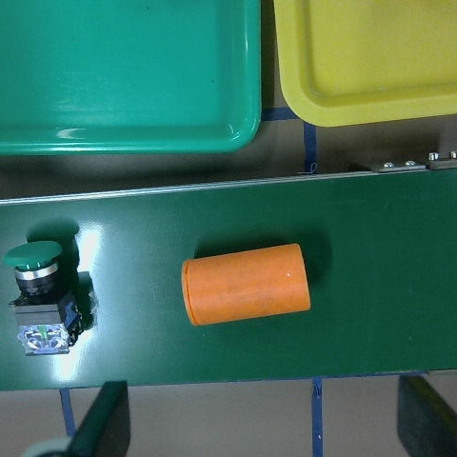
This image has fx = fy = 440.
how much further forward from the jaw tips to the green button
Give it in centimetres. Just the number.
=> 14.6
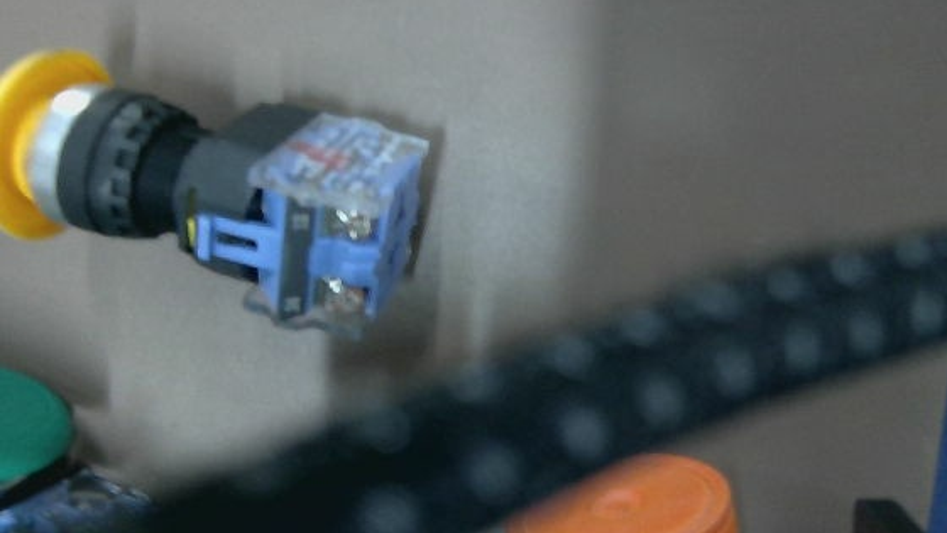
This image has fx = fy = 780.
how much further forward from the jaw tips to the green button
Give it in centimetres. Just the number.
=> 1.8
